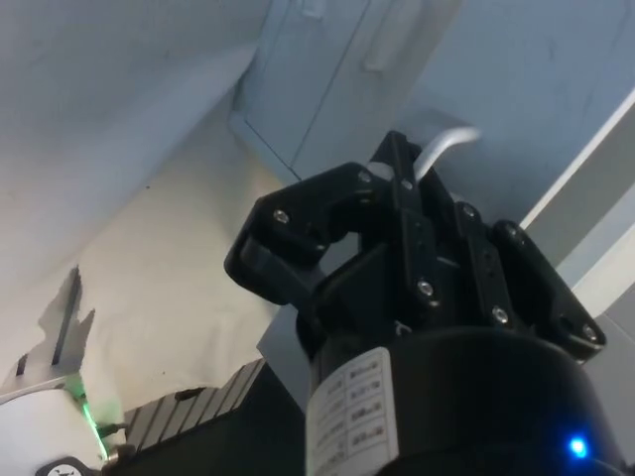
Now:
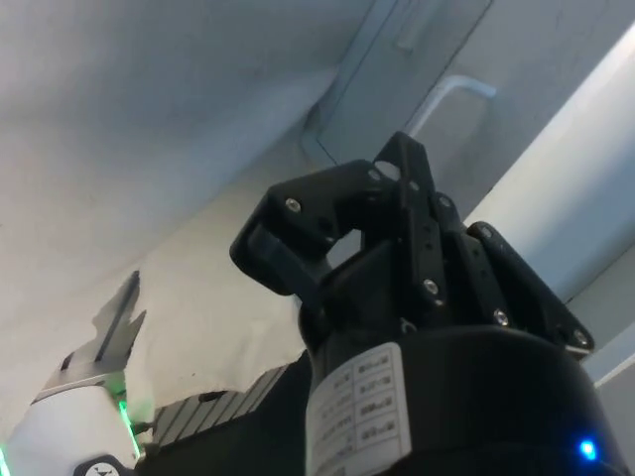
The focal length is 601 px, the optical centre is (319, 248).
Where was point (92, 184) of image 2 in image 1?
[10, 180]
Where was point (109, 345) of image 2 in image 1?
[64, 347]
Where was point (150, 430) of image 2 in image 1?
[121, 432]
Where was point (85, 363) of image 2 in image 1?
[43, 367]
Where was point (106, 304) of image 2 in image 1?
[50, 305]
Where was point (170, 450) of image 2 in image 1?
[150, 452]
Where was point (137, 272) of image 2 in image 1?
[76, 269]
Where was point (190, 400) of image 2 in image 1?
[166, 399]
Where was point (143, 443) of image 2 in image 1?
[114, 445]
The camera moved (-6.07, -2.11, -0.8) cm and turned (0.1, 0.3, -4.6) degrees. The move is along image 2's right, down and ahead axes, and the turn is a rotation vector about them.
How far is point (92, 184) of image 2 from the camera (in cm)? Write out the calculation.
In image 1: (10, 180)
Lens distortion: small
Corrected for the turn = (10, 180) rotated by (-0.1, -0.3, 4.6) degrees = (13, 156)
Shift in x = 13 - 92 = -79 px
Pixels from centre = 13 - 319 = -306 px
Depth = (focal length * move right - pixels from centre * move ahead) / shift = (601 * (-6.07) - (-306) * (-0.8)) / (-79) = (-3648.07 - 244.8) / (-79) = -3892.87 / (-79) = 49.3 cm
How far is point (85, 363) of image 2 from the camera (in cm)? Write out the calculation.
In image 1: (43, 367)
Lens distortion: small
Corrected for the turn = (43, 367) rotated by (-0.1, -0.3, 4.6) degrees = (30, 346)
Shift in x = 30 - 85 = -55 px
Pixels from centre = 30 - 319 = -289 px
Depth = (focal length * move right - pixels from centre * move ahead) / shift = (601 * (-6.07) - (-289) * (-0.8)) / (-55) = (-3648.07 - 231.2) / (-55) = -3879.27 / (-55) = 70.5 cm
